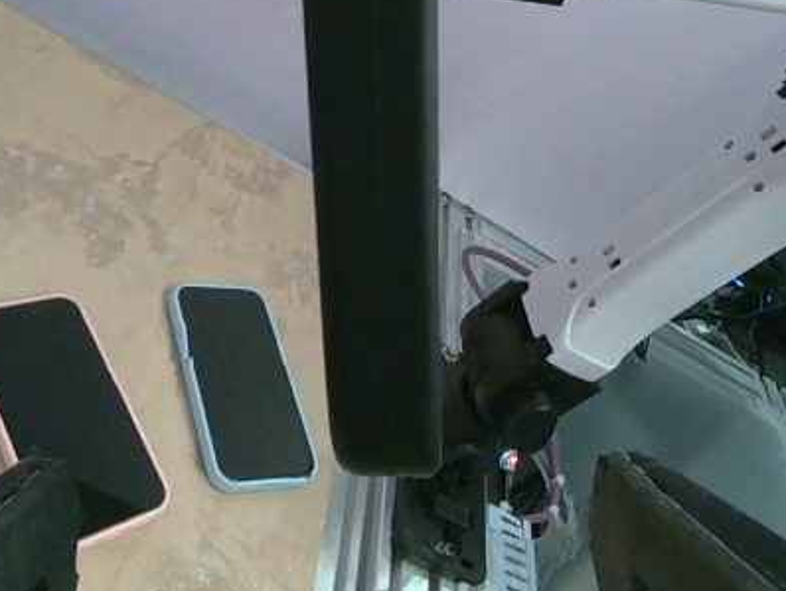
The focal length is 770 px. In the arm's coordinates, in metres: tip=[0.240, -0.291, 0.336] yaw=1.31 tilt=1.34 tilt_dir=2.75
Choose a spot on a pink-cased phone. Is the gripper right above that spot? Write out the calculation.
Pink-cased phone: at (115, 530)
Spot straight below the gripper: (333, 499)
Error right in the image ~ 0.042 m, ignoring height (the point only appears left of the landing spot because of the viewpoint)
Error up in the image ~ 0.153 m, ignoring height (the point only appears below the landing spot because of the viewpoint)
Image right, in the arm's axes = (cos(yaw), sin(yaw)) = (cos(1.31), sin(1.31)) = (0.258, 0.966)
Image up, in the arm's axes = (-sin(yaw), cos(yaw)) = (-0.966, 0.258)
Move = error right * image right + error up * image up = 0.042 * (0.258, 0.966) + 0.153 * (-0.966, 0.258) = (-0.137, 0.080) m
Goal = tip + move = (0.240, -0.291) + (-0.137, 0.080) = (0.103, -0.211) m
Distance to move = sqrt((-0.137)**2 + 0.080**2) = 0.159 m
Lined up (within 0.02 m)? 0.159 >= 0.02, so no
